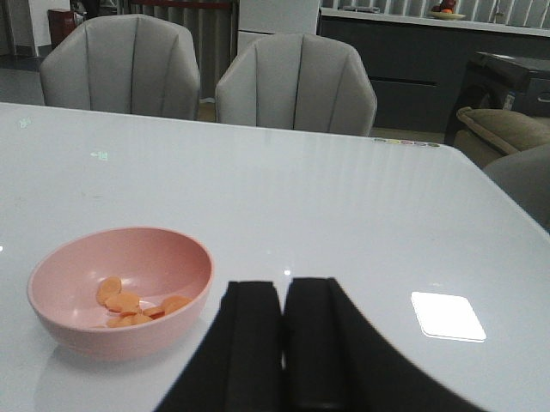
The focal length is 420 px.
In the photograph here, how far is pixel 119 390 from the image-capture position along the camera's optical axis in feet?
0.992

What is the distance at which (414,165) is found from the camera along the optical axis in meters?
0.780

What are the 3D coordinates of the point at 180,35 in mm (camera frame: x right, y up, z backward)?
(-281, 490, -1297)

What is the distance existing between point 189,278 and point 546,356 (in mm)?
321

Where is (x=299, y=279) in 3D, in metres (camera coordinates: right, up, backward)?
(0.008, -0.024, -0.122)

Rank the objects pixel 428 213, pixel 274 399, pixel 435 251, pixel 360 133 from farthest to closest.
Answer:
pixel 360 133, pixel 428 213, pixel 435 251, pixel 274 399

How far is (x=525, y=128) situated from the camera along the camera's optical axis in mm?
1317

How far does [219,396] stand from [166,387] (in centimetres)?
27.0

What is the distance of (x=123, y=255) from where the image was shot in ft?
1.266

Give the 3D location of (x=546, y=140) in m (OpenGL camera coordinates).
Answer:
(0.794, 0.161, -1.233)

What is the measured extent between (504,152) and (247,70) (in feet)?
2.706

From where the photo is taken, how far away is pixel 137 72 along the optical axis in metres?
1.329

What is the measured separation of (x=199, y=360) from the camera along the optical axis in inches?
3.17

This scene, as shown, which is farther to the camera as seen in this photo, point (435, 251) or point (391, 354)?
point (435, 251)

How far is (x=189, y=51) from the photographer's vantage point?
4.190 feet

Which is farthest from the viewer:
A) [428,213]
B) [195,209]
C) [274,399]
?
[428,213]

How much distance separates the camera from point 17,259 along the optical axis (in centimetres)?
42.9

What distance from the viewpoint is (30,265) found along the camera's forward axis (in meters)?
0.422

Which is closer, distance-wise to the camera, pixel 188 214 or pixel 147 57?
pixel 188 214

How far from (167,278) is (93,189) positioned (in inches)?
10.24

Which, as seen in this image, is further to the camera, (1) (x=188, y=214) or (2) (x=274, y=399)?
(1) (x=188, y=214)

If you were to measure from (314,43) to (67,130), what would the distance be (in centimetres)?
79.1

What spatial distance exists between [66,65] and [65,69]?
0.034 ft
